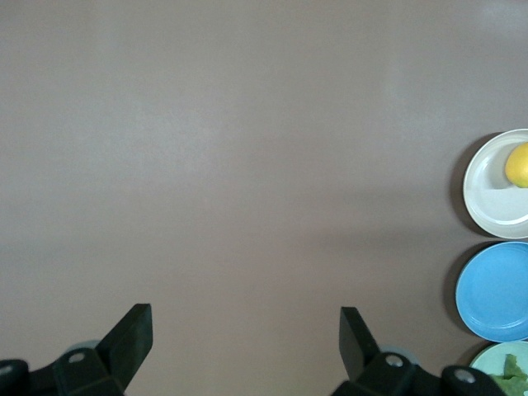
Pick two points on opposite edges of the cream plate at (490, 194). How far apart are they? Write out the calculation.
Real size ≈ 17.4 cm
Edge pixels: (495, 137), (495, 234)
Size in pixels = 234 - 137 = 97 px
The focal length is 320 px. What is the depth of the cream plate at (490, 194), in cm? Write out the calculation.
Depth = focal length * real size / size in pixels = 320 * 17.4 / 97 = 57.4 cm
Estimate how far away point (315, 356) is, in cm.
61.3
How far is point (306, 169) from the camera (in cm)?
57.4
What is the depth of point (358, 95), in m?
0.559
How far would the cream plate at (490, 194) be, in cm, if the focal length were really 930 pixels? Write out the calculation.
Depth = focal length * real size / size in pixels = 930 * 17.4 / 97 = 166.8 cm
